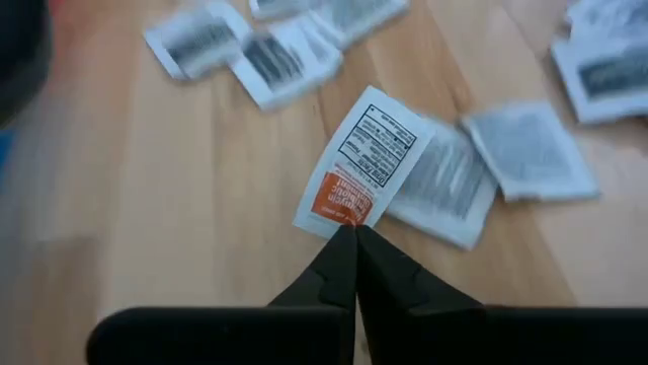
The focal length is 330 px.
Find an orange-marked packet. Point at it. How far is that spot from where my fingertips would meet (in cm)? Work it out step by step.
Where the fingertips would meet: pixel (356, 243), depth ≈ 11.0 cm
Orange-marked packet: pixel (381, 138), depth ≈ 12.0 cm
Forward = object depth - fingertip depth = 12.0 - 11.0 = 1.0 cm
Right of the fingertips ≈ 1.0 cm
Down from the fingertips ≈ -3.6 cm
Distance = √(forward² + right² + down²) = √(1.0² + 1.0² + (-3.6)²) = 3.9 cm
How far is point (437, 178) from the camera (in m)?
0.142
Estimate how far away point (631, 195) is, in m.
0.137
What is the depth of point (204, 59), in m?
0.179
